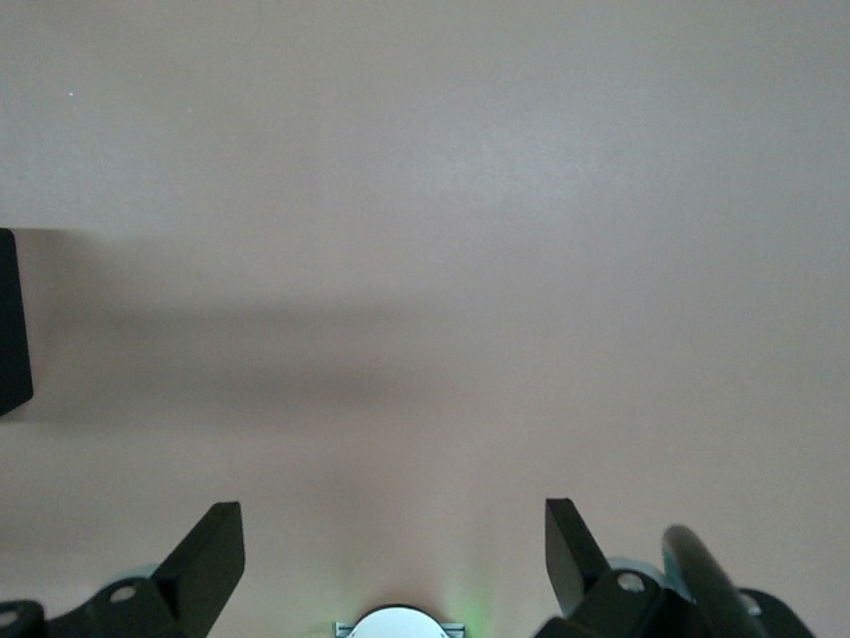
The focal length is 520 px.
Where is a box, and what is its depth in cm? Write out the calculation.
Pixel: (12, 320)
Edge pixels: (16, 245), (16, 407)
Span in pixels = 407 - 245 = 162 px
Physical span ~ 20.5 cm
Depth = focal length * physical span / span in pixels = 520 * 20.5 / 162 = 65.8 cm
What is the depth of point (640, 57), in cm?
59.5
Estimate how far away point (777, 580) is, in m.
0.717
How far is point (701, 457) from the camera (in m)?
0.684
